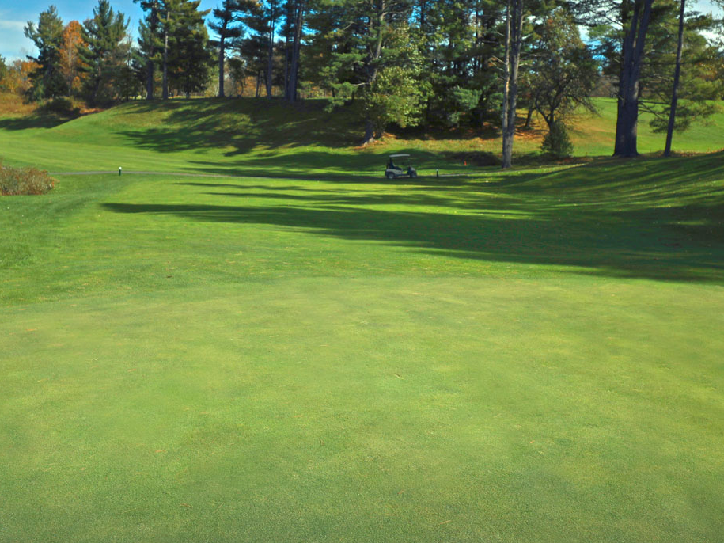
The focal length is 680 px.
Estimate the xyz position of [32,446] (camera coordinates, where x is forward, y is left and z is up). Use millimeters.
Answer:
(4235, 1970, -1018)

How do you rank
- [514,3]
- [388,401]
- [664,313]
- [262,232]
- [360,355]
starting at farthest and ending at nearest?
[514,3]
[262,232]
[664,313]
[360,355]
[388,401]

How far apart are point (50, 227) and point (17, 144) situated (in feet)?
100

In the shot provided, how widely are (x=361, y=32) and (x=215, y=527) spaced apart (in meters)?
48.4

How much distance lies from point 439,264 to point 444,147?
35.1 metres

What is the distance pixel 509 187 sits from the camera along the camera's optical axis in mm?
28945

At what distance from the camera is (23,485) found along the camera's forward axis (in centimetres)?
377

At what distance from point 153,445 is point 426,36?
45175mm

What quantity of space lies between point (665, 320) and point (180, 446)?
552cm

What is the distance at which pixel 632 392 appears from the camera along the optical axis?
522cm

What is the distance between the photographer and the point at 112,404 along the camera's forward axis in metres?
4.89

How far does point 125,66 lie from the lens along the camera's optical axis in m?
70.4

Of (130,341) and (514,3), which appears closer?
(130,341)

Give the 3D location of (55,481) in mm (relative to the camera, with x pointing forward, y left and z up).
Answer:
(3804, 1636, -1097)

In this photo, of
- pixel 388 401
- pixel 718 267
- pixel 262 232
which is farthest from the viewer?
pixel 262 232

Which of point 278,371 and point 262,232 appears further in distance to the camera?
point 262,232

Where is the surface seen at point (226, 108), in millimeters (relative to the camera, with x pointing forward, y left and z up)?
(59450, 12046, 14651)

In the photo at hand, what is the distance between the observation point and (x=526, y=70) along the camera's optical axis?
40.9m

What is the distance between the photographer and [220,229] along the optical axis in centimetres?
1478

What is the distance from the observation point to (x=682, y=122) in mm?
38714

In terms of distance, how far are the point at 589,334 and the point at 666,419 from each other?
7.45ft

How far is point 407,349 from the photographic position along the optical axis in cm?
629

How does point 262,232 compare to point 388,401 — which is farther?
point 262,232
